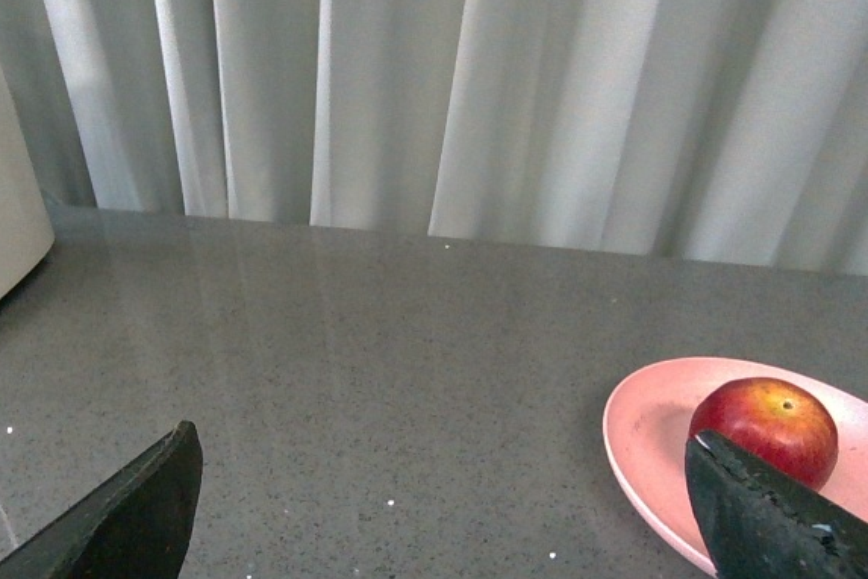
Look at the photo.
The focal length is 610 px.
After turning this image 90 degrees to the right, is the apple in the top or bottom half?
Bottom.

If this photo were cropped to just its right half, would most of the apple survive the crop?
Yes.

